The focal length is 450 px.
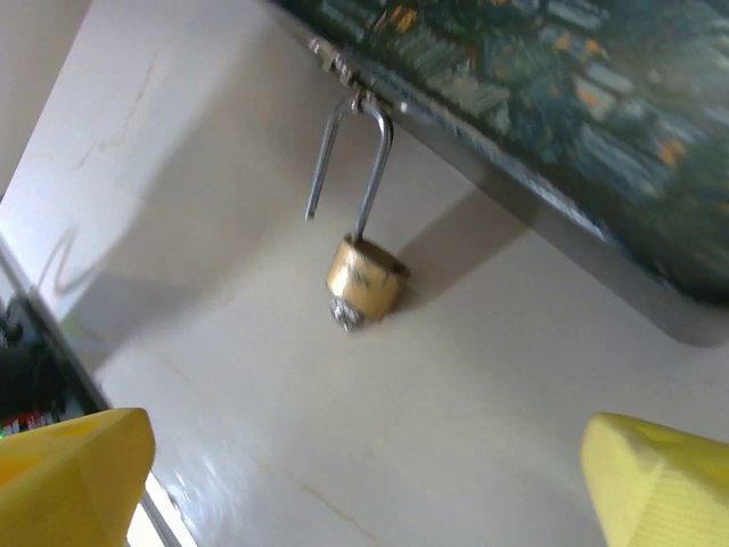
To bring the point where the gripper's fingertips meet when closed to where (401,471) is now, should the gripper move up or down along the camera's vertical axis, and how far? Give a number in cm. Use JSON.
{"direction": "down", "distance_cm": 4.3}

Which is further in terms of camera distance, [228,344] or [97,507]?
[228,344]

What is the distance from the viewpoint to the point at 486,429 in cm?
15.8

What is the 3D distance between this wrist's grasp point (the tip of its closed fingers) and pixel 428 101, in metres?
0.073

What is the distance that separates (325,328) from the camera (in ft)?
0.681

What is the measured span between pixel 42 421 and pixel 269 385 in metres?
0.222

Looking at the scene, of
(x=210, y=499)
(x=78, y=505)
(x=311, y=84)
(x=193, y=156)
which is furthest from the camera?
(x=193, y=156)

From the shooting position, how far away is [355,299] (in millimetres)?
181

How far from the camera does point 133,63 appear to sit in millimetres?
384

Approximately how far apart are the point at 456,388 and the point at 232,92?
0.771 ft

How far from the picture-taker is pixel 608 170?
76mm

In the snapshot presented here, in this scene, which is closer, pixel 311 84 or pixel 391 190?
pixel 391 190

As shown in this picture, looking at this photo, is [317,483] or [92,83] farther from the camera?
[92,83]

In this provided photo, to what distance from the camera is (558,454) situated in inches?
5.68

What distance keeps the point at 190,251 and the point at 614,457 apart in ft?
0.829

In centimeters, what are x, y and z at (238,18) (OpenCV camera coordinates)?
(-8.6, -17.6, 30.7)

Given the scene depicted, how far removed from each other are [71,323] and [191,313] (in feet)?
0.488

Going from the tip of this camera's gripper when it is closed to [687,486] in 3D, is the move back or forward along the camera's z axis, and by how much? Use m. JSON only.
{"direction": "back", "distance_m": 0.029}

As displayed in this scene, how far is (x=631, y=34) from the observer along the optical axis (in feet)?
0.256

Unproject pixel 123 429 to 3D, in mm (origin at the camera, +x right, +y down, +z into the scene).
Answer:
(-45, 30, 85)

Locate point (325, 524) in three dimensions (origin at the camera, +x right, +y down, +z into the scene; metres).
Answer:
(-0.015, 0.105, 0.185)

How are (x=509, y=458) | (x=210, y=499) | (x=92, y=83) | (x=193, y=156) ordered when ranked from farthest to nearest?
1. (x=92, y=83)
2. (x=193, y=156)
3. (x=210, y=499)
4. (x=509, y=458)

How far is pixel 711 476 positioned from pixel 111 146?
0.426 meters

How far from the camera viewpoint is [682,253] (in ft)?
0.221

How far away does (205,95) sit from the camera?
1.011ft

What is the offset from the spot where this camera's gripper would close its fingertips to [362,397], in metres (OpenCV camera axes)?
(-0.001, 0.018, 0.095)

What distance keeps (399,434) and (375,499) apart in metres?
0.027
